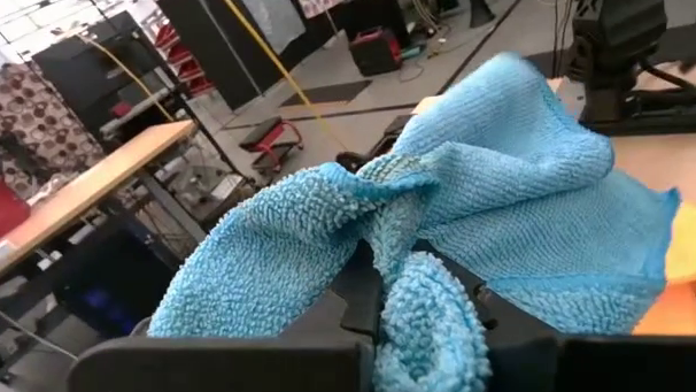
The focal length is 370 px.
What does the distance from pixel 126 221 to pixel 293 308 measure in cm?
240.6

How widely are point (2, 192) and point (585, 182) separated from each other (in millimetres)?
2273

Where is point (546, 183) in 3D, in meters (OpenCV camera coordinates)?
(0.063, -0.004, 0.117)

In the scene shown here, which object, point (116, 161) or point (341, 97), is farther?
point (341, 97)

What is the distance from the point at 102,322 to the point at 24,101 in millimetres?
2366

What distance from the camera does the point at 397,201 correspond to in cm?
9.7

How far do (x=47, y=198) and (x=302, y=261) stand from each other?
7.982 feet

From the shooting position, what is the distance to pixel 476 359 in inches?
2.11

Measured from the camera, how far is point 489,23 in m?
3.478

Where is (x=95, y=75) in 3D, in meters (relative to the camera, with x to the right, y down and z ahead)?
(-1.480, -0.709, 2.196)

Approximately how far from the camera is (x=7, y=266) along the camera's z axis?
1.381m

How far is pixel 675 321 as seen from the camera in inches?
10.46

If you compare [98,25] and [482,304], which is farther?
[98,25]

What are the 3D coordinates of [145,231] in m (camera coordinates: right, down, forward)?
(-1.202, 0.211, 2.220)

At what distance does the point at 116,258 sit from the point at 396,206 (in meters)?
2.348

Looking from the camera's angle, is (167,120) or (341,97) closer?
(167,120)

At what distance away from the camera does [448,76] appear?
2.907 metres

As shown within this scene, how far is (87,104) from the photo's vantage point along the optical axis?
7.404 feet

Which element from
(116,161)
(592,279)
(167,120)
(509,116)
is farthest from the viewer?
(167,120)

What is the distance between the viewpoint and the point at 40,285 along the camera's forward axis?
186.8cm

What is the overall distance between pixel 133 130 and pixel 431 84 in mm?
2139

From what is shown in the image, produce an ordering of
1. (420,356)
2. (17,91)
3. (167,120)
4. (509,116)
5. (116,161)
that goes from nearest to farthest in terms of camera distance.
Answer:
1. (420,356)
2. (509,116)
3. (116,161)
4. (167,120)
5. (17,91)

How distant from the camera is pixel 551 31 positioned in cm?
272.7
